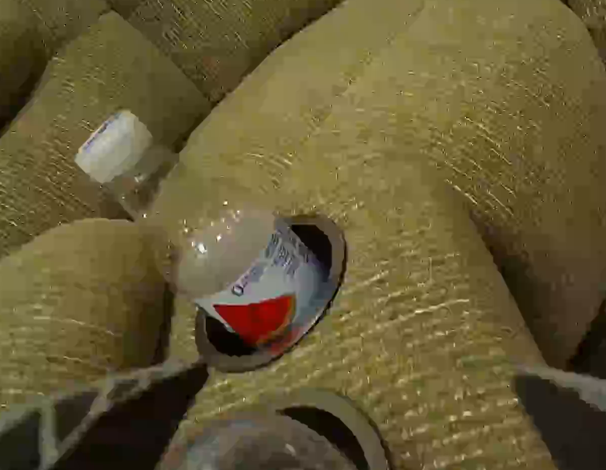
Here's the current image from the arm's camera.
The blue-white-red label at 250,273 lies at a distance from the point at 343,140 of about 24.9 cm.
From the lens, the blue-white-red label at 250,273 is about 24.9 cm away.
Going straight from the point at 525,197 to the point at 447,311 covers 25.4 cm.
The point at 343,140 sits 46.4 cm from the camera.
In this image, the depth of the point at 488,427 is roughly 17.1 cm.
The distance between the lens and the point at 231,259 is 24.6 cm.
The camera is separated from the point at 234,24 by 81.1 cm.
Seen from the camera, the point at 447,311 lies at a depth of 21.5 cm.
